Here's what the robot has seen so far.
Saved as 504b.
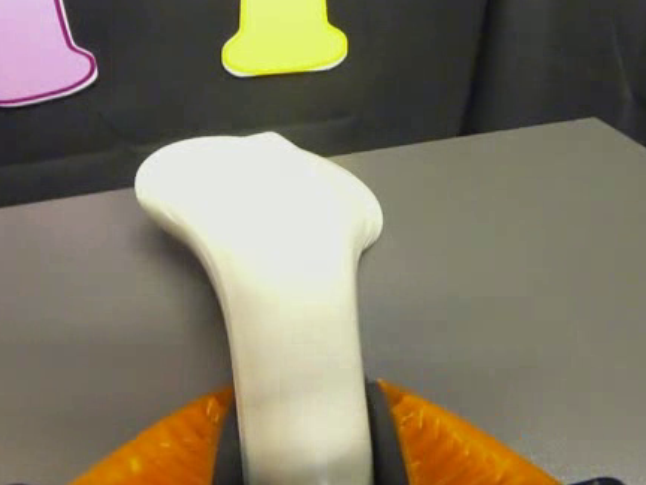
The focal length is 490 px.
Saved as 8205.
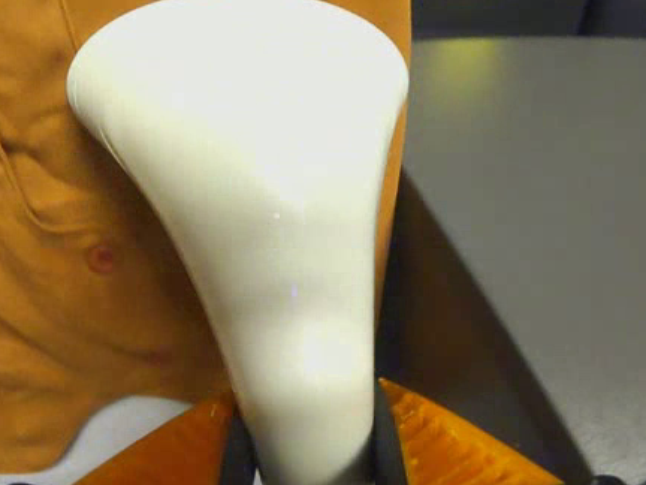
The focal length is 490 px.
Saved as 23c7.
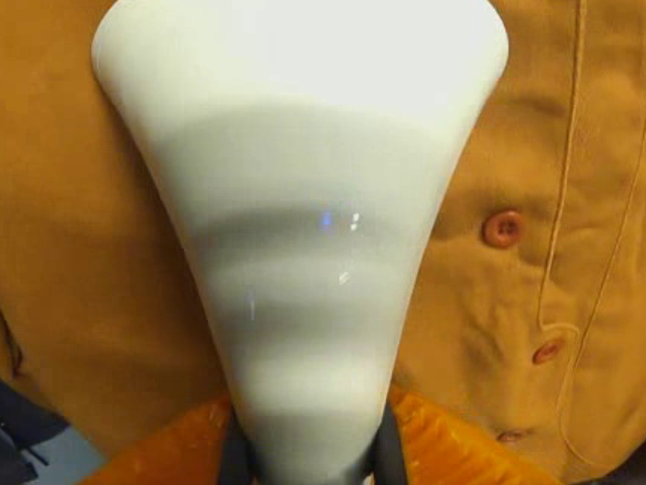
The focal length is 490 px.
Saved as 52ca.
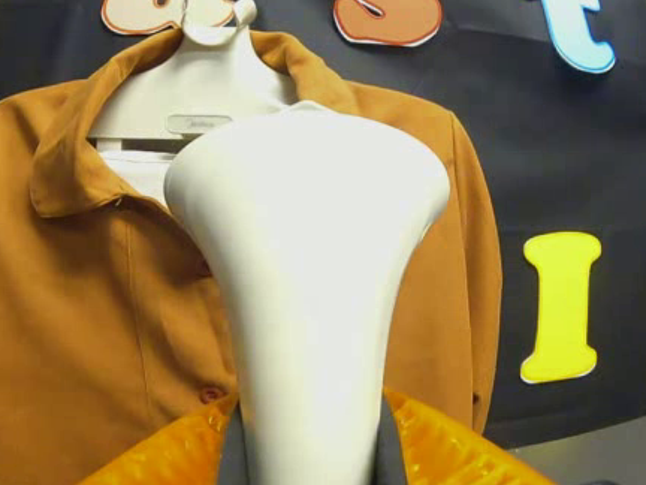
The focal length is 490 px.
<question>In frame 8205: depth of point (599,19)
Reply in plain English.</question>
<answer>That's 28.9 inches.</answer>
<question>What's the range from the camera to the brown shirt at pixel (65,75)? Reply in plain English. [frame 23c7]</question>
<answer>The brown shirt at pixel (65,75) sits about 4.3 inches away.</answer>
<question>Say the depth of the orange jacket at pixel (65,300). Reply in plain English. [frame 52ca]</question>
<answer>Maybe 10.8 inches.</answer>
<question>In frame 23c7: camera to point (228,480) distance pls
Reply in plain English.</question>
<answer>3.7 inches, roughly.</answer>
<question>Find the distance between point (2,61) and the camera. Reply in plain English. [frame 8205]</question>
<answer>Depth: 4.0 inches.</answer>
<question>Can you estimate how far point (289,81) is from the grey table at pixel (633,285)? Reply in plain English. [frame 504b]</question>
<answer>Estimated: 21.5 inches.</answer>
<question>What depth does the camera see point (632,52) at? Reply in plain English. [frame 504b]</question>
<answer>22.3 inches, roughly.</answer>
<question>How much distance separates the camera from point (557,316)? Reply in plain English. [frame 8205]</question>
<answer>That's 6.5 inches.</answer>
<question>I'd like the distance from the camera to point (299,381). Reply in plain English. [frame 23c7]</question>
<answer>That's 4.3 inches.</answer>
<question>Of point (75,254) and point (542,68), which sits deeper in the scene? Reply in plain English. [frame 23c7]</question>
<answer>Point (75,254), it's more distant.</answer>
